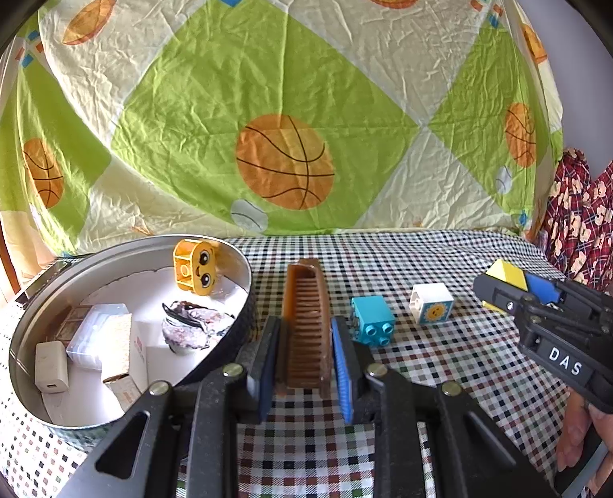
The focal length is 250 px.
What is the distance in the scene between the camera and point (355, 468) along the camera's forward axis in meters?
0.106

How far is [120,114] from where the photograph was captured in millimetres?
270

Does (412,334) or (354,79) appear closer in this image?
(412,334)

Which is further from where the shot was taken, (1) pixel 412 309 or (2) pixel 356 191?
(2) pixel 356 191

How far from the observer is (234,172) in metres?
0.361

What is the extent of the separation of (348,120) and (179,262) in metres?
0.315

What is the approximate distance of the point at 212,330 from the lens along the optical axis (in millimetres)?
182

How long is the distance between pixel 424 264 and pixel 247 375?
0.344 metres

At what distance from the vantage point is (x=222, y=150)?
33.8cm

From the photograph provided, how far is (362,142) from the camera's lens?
1.198 feet

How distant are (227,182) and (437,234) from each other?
1.307 ft

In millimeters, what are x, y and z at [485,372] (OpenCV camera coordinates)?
(168, 113, 162)

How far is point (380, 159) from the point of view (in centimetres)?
38.4

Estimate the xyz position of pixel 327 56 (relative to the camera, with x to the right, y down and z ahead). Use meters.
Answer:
(0.032, -0.297, 0.291)

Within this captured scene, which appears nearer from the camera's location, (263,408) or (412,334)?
(263,408)

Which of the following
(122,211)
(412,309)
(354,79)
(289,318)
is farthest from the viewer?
(122,211)

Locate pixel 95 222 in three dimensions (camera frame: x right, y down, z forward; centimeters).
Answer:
(-41.2, -5.9, 34.8)

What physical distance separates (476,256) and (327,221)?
28.3cm

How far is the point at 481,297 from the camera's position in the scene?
0.455 ft

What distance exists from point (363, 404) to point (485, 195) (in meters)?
0.548

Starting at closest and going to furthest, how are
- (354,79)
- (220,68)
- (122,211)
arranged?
(220,68)
(354,79)
(122,211)

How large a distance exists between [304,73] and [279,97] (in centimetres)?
5.5

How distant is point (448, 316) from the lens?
0.228 m
